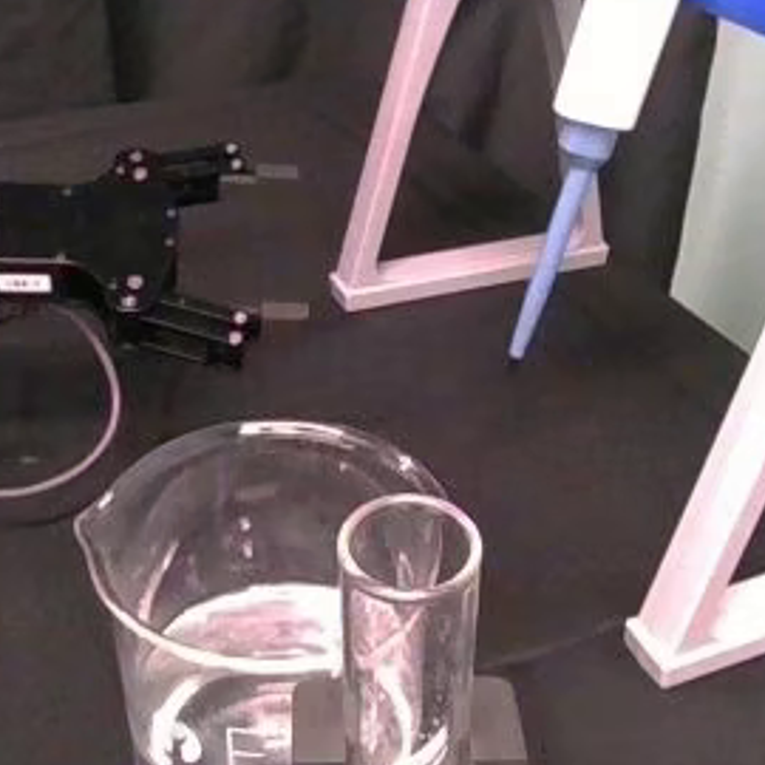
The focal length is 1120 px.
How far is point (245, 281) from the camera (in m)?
0.640
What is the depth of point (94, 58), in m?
0.842
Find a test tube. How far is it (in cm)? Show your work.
Location: (412, 684)
Edges: (347, 716), (466, 716)
Apparent size = 466 - 347 = 119 px
Actual size ≈ 1.5 cm
Distance from the camera = focal length * actual size / apparent size = 1120 * 1.5 / 119 = 14.1 cm
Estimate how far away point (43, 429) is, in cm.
52.2
